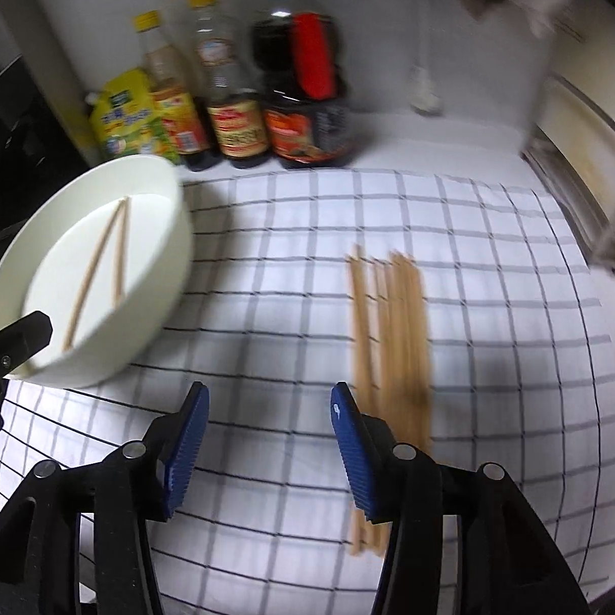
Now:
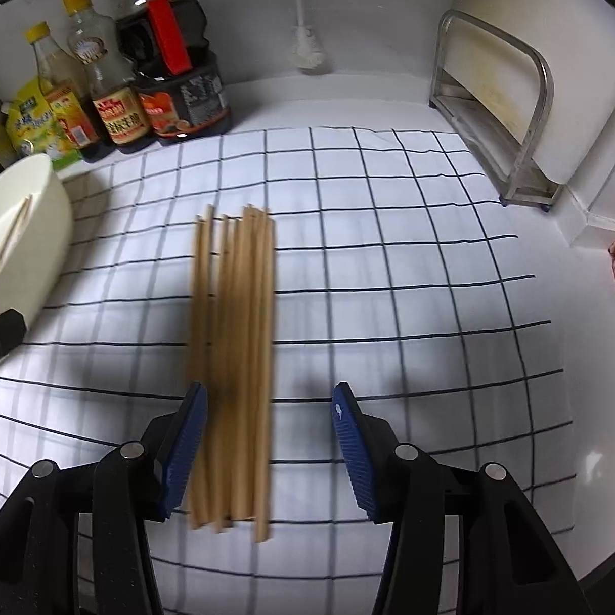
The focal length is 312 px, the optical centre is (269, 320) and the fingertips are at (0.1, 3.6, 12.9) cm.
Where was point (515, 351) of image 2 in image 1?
[593, 402]
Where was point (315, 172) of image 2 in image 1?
[448, 225]
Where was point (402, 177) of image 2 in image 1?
[517, 237]
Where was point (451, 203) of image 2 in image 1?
[553, 266]
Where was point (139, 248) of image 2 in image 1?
[284, 278]
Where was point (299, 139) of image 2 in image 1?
[428, 187]
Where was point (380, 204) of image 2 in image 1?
[502, 263]
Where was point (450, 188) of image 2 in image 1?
[552, 252]
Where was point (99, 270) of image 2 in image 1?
[236, 296]
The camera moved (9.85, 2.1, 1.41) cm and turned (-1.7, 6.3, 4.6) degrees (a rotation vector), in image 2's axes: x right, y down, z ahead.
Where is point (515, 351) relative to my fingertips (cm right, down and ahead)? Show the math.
Same point in image 1: (593, 402)
Lens distortion: too large to triangulate
Depth ≈ 16.9 cm
Right of the camera ≈ 17.4 cm
Down from the camera ≈ 2.2 cm
Offset = (right, down, depth) - fingertips = (17.4, 2.2, 16.9) - (0.1, 3.6, 12.9) = (17.3, -1.4, 4.0) cm
Between the fingers? no
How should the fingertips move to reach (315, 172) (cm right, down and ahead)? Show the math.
Same point in image 1: (448, 225)
Lens distortion: too large to triangulate
Depth ≈ 26.4 cm
Right of the camera ≈ 4.3 cm
Down from the camera ≈ -13.7 cm
Offset = (right, down, depth) - fingertips = (4.3, -13.7, 26.4) - (0.1, 3.6, 12.9) = (4.2, -17.3, 13.5) cm
Between the fingers? no
